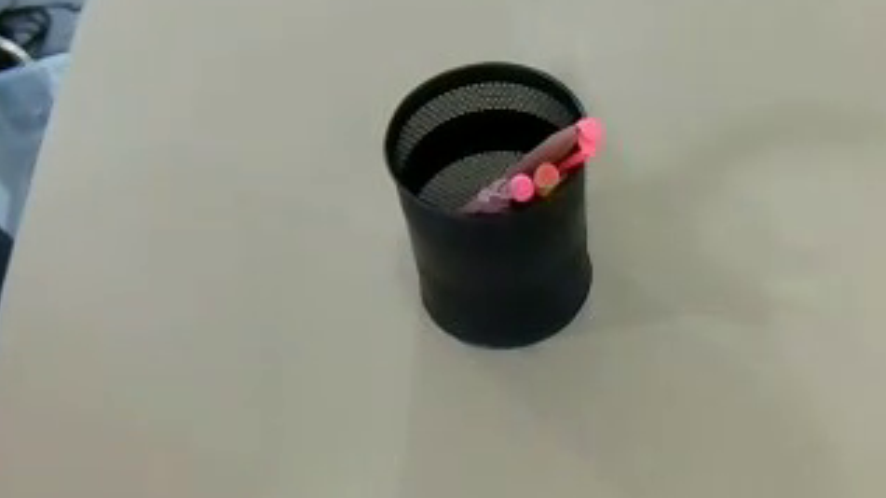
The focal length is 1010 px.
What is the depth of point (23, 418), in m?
0.484
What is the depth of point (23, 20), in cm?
212.4
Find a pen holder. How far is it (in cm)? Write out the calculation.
Position in the image: (507, 278)
Edges: (481, 65), (496, 344)
Size in the image = √((496 − 481)² + (344 − 65)²) = 279 px
Physical size ≈ 12.3 cm
Depth = focal length × physical size ÷ size in the image = 1010 × 12.3 ÷ 279 = 44.5 cm
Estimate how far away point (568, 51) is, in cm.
55.1
